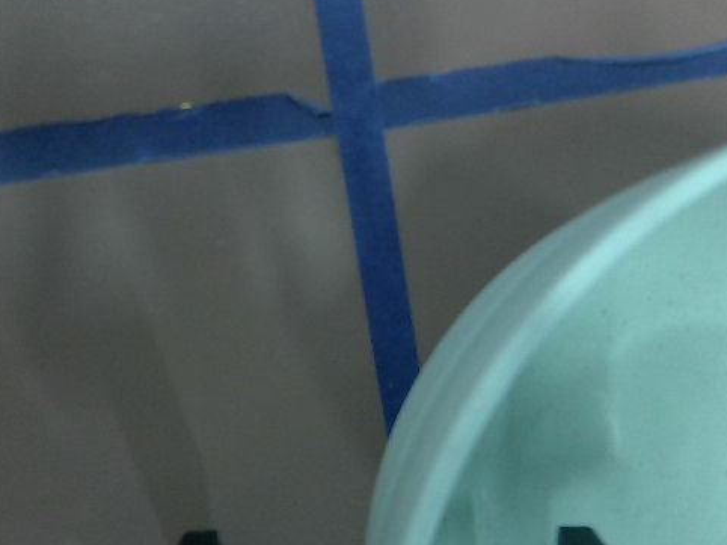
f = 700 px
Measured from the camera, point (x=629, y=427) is 0.16 meters away.
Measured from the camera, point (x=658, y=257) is 0.15 meters away.
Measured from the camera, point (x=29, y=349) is 0.14 meters away.
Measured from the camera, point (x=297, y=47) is 0.14 meters away.
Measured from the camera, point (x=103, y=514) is 0.14 meters away.
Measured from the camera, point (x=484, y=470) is 0.15 meters away.
